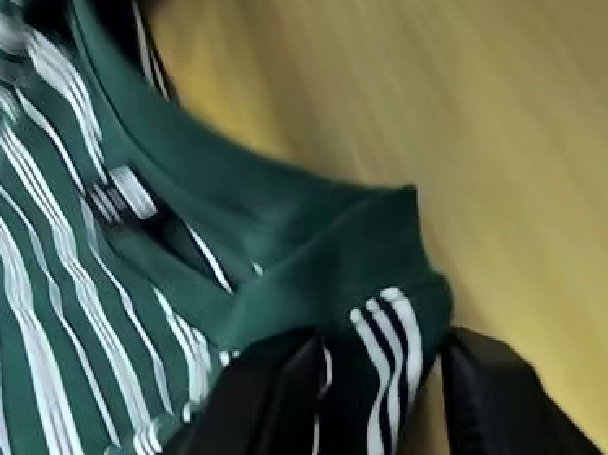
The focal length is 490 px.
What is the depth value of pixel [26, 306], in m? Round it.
Roughly 0.19 metres.
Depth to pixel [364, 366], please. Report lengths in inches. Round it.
Roughly 4 inches.
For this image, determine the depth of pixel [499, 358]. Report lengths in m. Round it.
Maybe 0.07 metres.
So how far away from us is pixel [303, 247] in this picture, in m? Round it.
Close to 0.11 metres.
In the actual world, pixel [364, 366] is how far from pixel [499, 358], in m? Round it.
Estimated: 0.03 metres.
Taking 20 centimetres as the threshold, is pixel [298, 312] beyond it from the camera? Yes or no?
no
